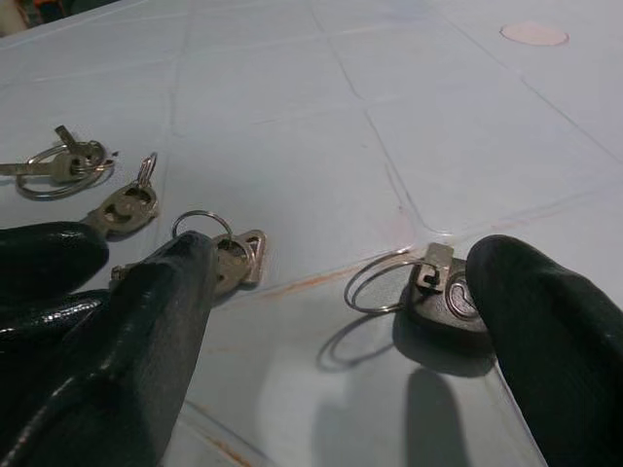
What is the depth value of pixel (520, 42) in centimetres? 26.7 cm
What is the depth value of pixel (605, 147) in centimetres? 18.2 cm
What is the depth value of pixel (176, 137) in centimetres? 19.3 cm
What is the depth value of pixel (183, 201) in centimetres? 16.1 cm
What is the depth value of pixel (586, 285) in centimetres? 7.0 cm
What is the depth value of pixel (536, 171) in centimetres? 17.0 cm
If I'm looking through this camera, how far away is pixel (459, 46) in centimetres? 26.5 cm
What is the true 3D distance from pixel (176, 137) to pixel (520, 42) in centimetres? 23.3 cm
